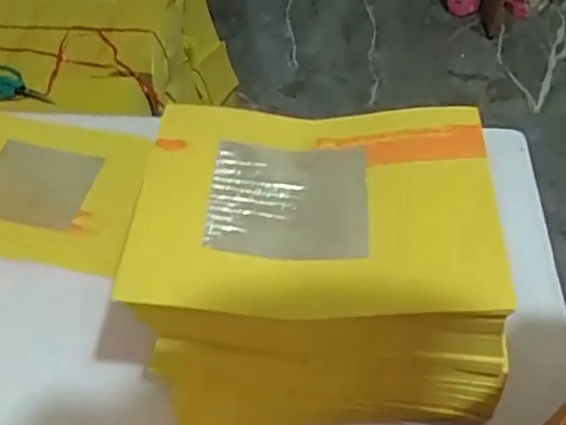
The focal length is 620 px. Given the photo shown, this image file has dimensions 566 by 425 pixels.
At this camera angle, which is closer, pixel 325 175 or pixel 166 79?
pixel 325 175

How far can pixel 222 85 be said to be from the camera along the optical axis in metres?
1.69

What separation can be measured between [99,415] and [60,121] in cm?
30.2

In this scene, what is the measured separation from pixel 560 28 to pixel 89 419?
2100mm

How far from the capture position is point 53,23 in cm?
120.5

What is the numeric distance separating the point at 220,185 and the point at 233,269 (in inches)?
2.59

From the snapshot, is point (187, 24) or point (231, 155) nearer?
point (231, 155)

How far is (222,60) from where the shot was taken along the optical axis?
5.410 feet

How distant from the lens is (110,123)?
2.078ft

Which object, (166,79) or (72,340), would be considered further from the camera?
(166,79)

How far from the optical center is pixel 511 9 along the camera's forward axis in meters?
2.17

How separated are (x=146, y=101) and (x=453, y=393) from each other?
87.2cm

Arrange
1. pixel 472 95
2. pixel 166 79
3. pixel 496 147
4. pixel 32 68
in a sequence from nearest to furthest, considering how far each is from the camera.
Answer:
1. pixel 496 147
2. pixel 32 68
3. pixel 166 79
4. pixel 472 95

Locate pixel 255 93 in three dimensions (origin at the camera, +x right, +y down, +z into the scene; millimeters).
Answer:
(-86, -378, 1955)

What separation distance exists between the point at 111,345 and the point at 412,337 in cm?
24.3

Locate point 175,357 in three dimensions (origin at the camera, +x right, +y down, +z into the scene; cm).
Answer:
(-7.1, 9.5, 42.5)

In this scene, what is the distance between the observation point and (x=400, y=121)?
43.3 cm

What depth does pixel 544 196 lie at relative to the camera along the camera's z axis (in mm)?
1633

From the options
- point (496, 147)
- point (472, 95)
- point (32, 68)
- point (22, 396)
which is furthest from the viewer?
point (472, 95)

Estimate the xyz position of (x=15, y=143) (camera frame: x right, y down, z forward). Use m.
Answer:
(-0.262, -0.069, 0.615)

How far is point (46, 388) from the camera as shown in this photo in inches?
19.59

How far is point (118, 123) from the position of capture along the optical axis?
63.4 centimetres

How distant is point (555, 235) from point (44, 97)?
1257mm
